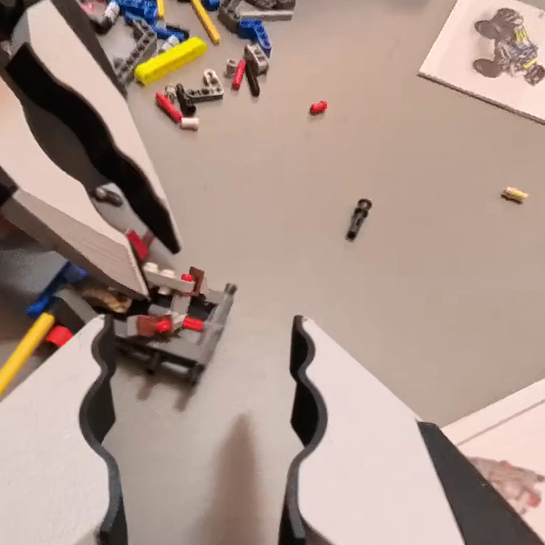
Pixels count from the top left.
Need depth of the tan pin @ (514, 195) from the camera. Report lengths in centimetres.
I'd estimate 29.7 centimetres.
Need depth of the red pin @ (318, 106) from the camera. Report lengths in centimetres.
I'd estimate 31.0 centimetres.
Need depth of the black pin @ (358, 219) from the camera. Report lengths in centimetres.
I'd estimate 25.8 centimetres.
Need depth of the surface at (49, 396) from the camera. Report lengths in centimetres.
I'd estimate 8.7 centimetres.
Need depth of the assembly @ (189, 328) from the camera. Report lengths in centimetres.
I'd estimate 18.7 centimetres.
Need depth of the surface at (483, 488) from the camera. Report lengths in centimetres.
I'd estimate 7.8 centimetres.
